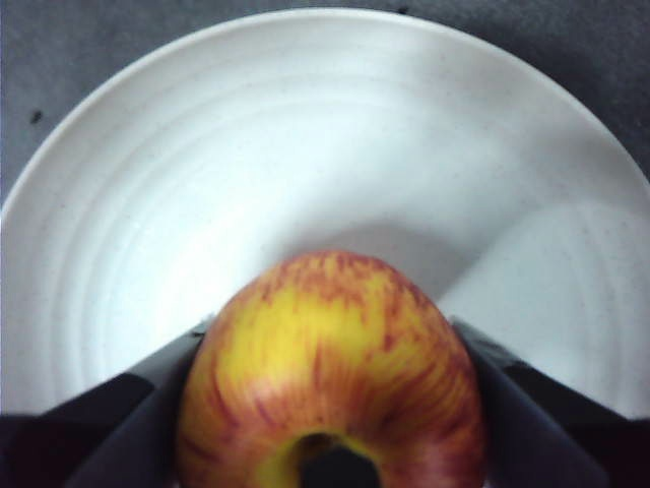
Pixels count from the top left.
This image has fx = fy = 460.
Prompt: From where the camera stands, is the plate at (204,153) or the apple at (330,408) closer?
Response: The apple is nearer.

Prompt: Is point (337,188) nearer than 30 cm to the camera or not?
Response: Yes.

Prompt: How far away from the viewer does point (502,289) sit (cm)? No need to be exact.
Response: Close to 14 cm.

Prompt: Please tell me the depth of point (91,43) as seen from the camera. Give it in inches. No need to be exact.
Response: Looks like 5 in.

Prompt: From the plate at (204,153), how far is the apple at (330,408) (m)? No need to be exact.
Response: 0.08 m or so.

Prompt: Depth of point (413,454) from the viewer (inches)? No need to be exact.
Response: Roughly 3 in from the viewpoint.

